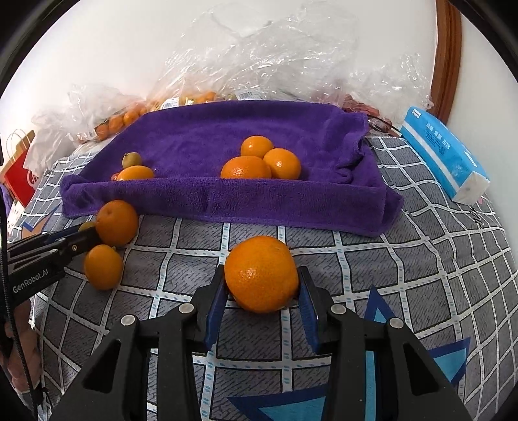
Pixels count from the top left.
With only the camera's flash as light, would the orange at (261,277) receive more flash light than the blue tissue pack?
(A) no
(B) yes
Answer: (B) yes
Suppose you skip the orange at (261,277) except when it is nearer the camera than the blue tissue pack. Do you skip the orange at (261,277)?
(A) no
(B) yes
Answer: (A) no
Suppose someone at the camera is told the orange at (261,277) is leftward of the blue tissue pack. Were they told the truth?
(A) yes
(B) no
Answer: (A) yes
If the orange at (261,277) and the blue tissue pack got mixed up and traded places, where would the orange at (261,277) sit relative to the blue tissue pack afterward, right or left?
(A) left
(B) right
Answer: (B) right
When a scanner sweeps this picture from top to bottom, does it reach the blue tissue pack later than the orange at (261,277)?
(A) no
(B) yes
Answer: (A) no
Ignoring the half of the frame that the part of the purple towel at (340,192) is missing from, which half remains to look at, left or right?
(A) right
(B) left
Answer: (A) right
